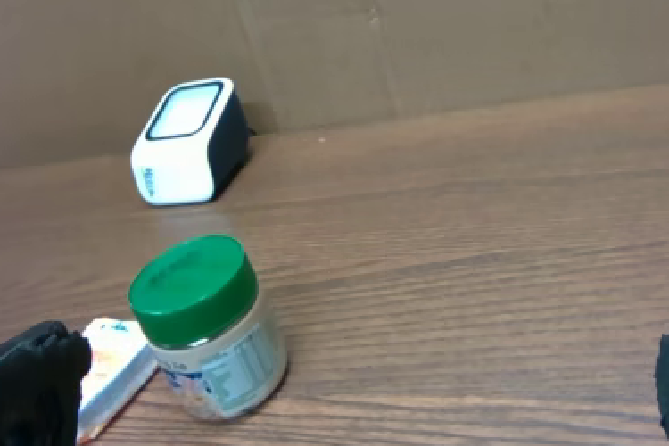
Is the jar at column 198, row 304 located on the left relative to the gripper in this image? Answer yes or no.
Yes

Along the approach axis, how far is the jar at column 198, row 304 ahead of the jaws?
About 158 mm

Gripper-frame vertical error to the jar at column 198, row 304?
Down 124 mm

